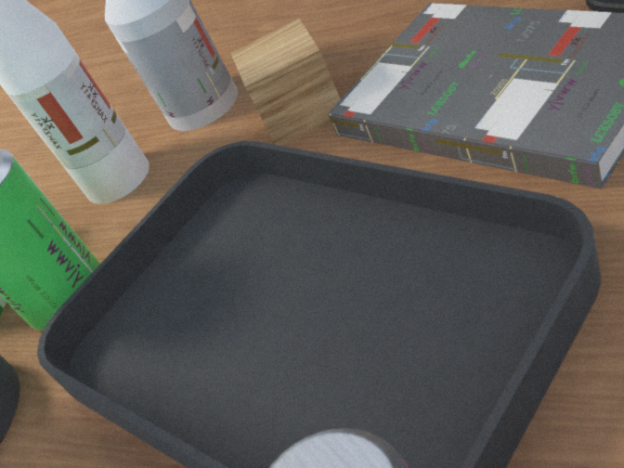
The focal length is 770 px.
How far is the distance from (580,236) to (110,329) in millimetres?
308

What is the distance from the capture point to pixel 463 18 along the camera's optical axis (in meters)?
0.599

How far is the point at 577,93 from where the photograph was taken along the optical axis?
48.9cm

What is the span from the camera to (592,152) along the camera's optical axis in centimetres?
44.8

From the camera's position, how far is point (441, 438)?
0.377 meters

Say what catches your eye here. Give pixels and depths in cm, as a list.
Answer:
- book (518,87): 51.5 cm
- tray (328,311): 46.3 cm
- can (8,233): 48.9 cm
- block (287,82): 57.4 cm

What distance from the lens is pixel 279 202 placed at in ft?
1.814

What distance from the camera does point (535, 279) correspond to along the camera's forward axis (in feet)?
1.387

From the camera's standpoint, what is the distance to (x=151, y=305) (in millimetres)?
526

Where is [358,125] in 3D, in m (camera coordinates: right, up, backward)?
(0.034, 0.079, -0.562)

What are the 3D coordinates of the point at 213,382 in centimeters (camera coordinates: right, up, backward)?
(-5.8, -8.8, -45.7)

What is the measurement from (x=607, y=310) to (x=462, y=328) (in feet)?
0.243

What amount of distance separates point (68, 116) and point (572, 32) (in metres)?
0.372

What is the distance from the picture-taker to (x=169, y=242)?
568 mm

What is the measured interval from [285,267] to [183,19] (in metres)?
0.241
